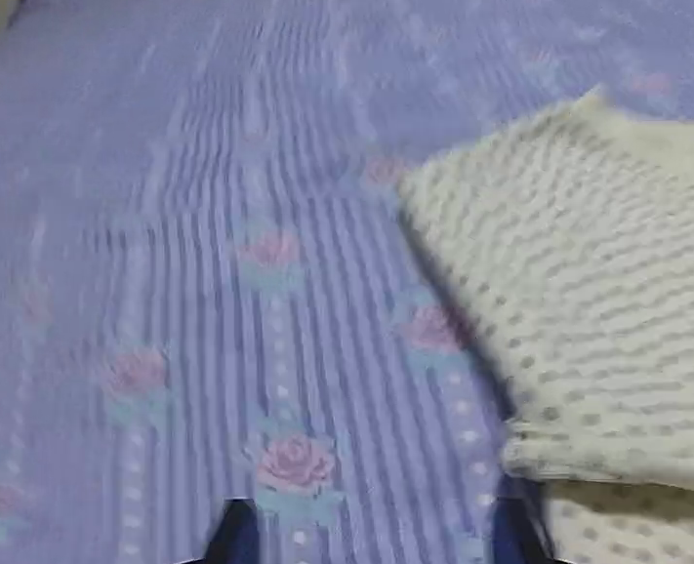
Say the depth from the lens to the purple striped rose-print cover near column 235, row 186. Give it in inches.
Maybe 9.8 in.
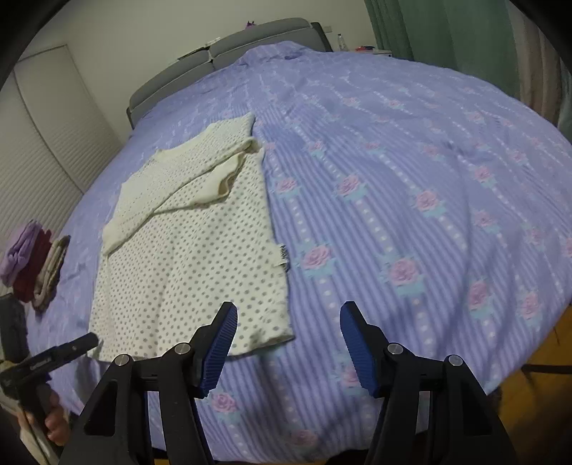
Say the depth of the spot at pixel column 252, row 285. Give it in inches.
Maybe 6.2 in.
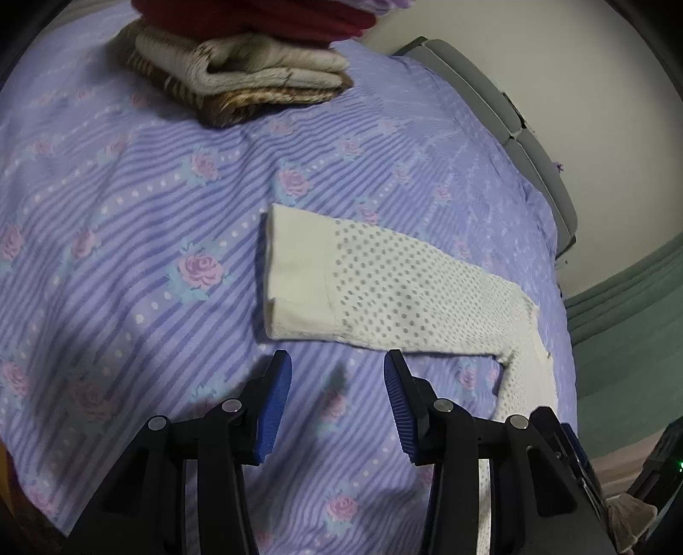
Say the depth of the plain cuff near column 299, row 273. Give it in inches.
Maybe 5.2 in.
